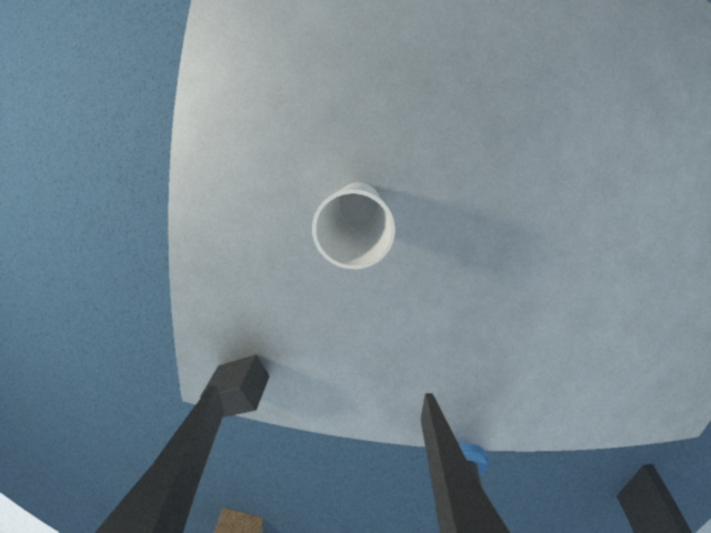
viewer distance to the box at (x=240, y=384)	40.2 cm
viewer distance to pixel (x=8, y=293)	121.4 cm
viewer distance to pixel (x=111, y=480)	169.6 cm
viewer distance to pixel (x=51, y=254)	111.7 cm
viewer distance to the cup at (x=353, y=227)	37.4 cm
